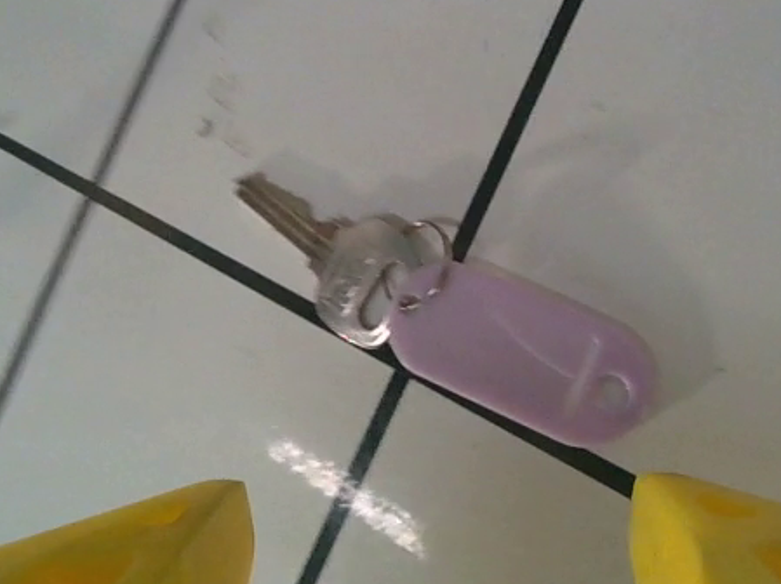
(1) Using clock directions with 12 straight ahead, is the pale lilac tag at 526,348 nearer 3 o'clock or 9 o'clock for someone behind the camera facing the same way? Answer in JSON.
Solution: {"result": "3 o'clock"}
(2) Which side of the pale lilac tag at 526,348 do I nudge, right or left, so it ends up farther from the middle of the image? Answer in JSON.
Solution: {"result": "left"}
